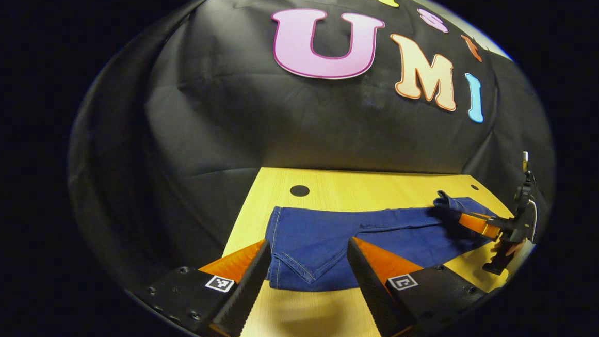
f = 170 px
farther from viewpoint the surface at (208, 280) vs the surface at (394, 261):
surface at (394, 261)
the surface at (397, 282) depth value (cm):
5.5
the surface at (316, 86) depth from viewpoint (cm):
28.3
estimated depth of the surface at (328, 90) (cm):
28.8
the surface at (210, 73)-the surface at (298, 164) closer to camera:
surface at (210, 73)
